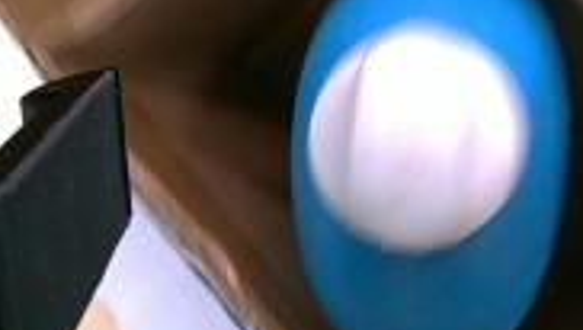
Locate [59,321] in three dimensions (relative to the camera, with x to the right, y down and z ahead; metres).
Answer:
(-0.028, 0.019, 0.088)

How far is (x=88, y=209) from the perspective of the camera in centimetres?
9.6

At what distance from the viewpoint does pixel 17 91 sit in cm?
34.3

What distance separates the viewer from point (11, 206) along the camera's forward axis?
0.075 m

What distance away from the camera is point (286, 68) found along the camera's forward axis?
297 millimetres

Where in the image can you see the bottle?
(430, 302)

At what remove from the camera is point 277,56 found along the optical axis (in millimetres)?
296

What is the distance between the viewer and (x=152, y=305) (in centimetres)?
32.9

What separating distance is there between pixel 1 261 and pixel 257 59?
23.1 centimetres

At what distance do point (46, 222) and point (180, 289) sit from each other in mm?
247

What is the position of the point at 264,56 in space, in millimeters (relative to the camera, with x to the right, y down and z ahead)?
(-11, -47, 297)

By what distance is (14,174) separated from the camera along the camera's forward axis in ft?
0.252

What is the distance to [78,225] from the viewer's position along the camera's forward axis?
3.68 inches
